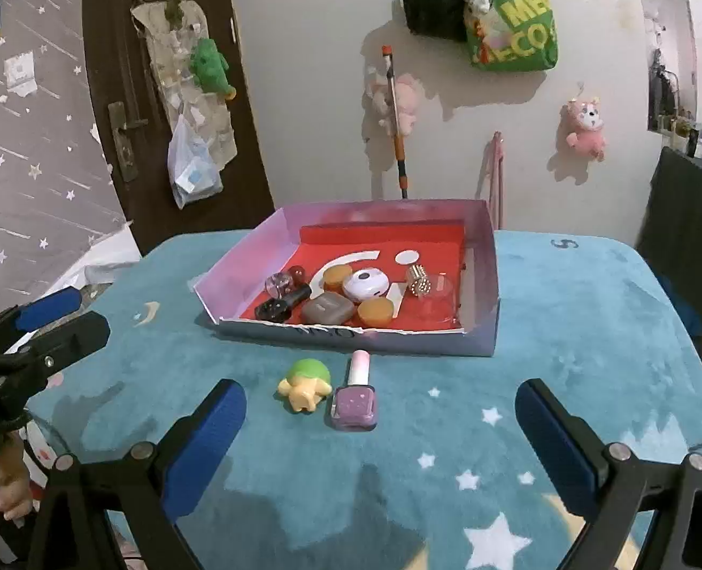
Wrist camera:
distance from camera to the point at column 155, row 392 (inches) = 12.3
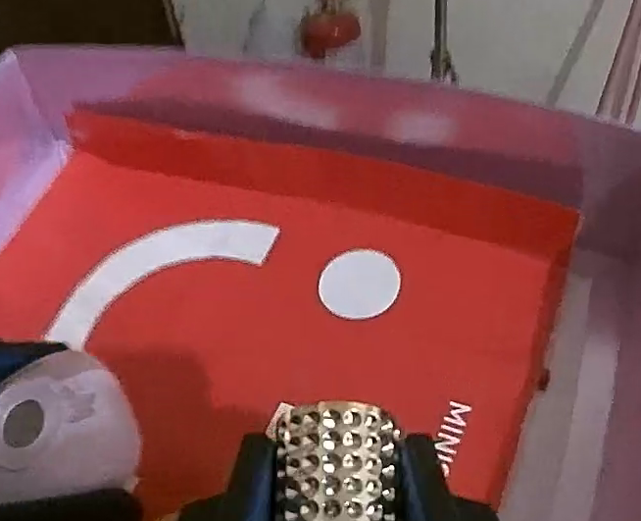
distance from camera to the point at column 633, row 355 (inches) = 7.2
